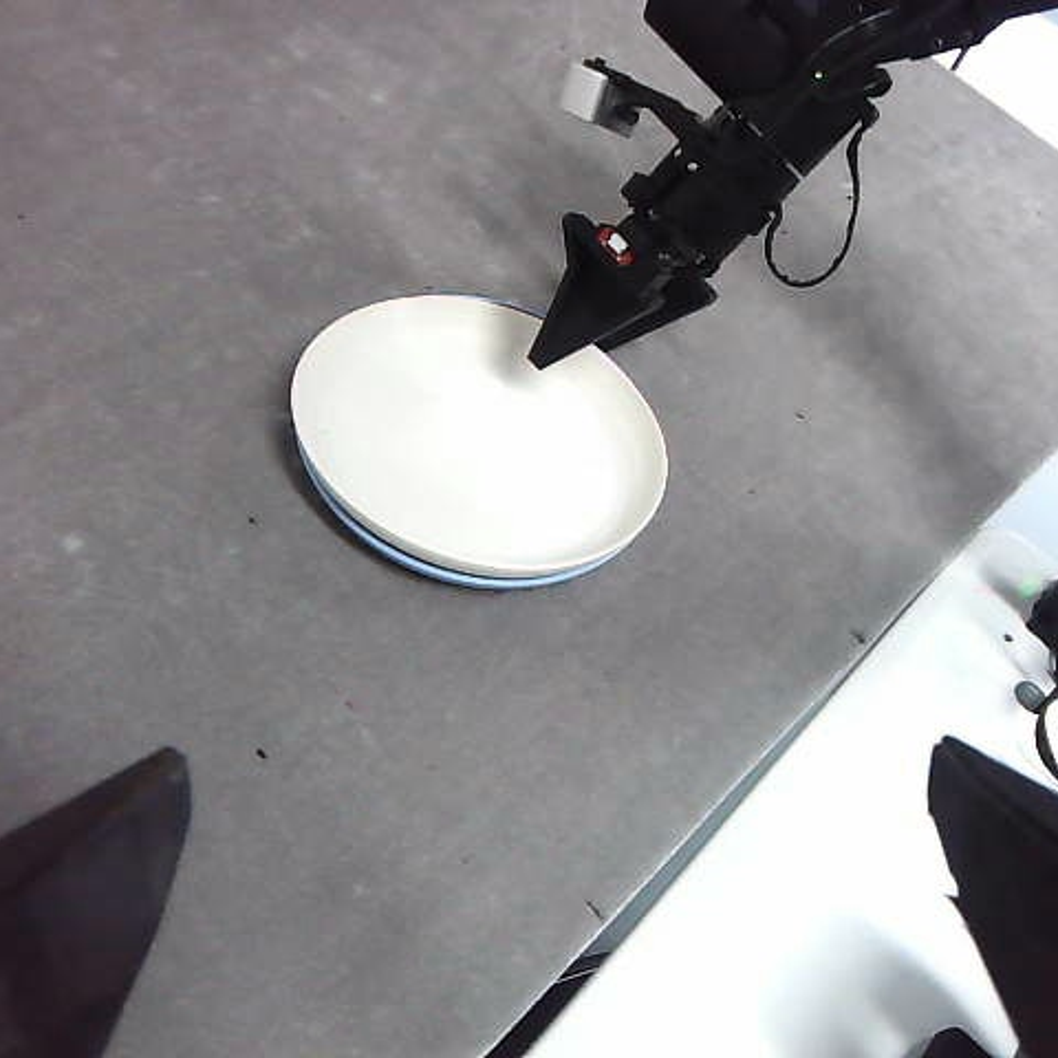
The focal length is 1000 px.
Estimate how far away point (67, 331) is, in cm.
53.3
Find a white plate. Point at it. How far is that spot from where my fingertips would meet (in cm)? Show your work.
Where the fingertips would meet: at (571, 770), depth ≈ 12.3 cm
White plate: at (490, 463), depth ≈ 54.4 cm
Ahead = object depth - fingertip depth = 54.4 - 12.3 = 42.1 cm
Right of the fingertips ≈ -4.1 cm
Down from the fingertips ≈ -6.6 cm
Total distance = √(ahead² + right² + down²) = √(42.1² + (-4.1)² + (-6.6)²) = 42.8 cm
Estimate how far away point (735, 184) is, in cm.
49.1
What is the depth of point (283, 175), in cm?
64.6
